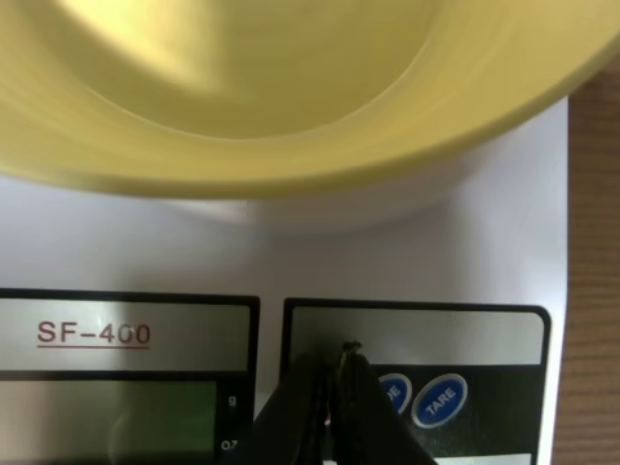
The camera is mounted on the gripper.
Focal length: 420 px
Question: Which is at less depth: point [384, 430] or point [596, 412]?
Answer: Point [384, 430].

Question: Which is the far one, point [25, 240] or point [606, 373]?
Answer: Point [606, 373].

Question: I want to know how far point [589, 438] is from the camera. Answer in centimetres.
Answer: ~12.6 cm.

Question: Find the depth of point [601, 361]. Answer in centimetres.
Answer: ~12.8 cm.

